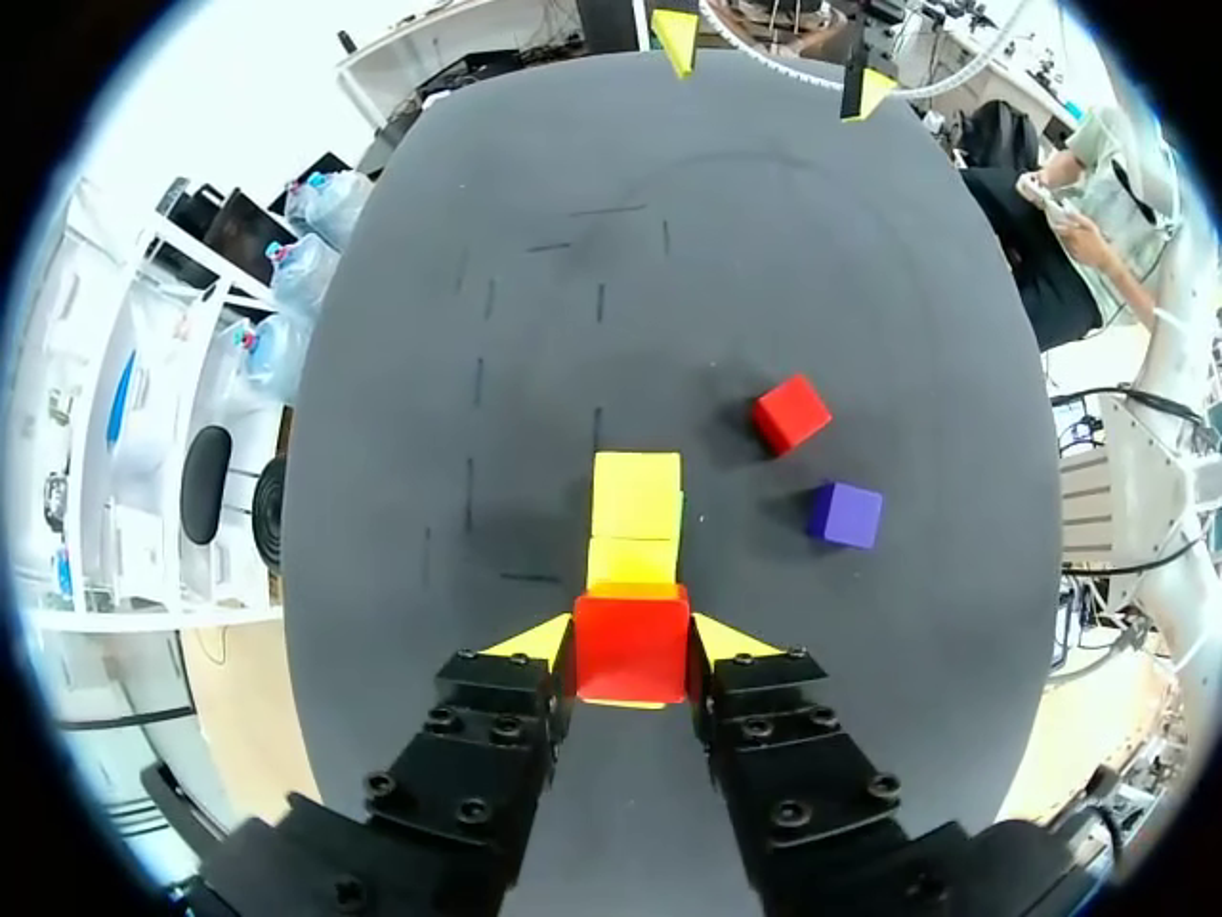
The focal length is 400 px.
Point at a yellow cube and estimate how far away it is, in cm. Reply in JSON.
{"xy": [617, 558], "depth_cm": 13.8}
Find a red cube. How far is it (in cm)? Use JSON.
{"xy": [791, 411], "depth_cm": 19.9}
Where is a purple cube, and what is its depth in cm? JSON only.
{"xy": [846, 511], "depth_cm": 18.6}
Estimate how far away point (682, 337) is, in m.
0.244
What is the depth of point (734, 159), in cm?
26.7
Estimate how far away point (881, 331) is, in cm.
22.8
